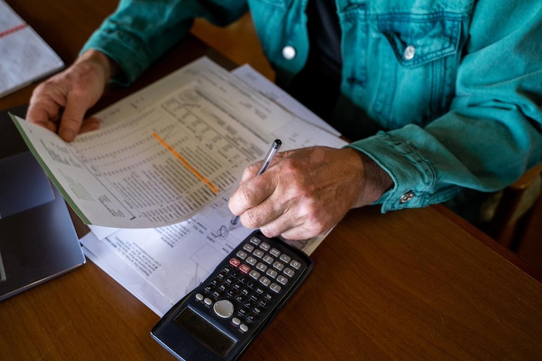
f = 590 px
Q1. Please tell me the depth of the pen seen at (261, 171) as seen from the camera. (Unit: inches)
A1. Close to 27 inches.

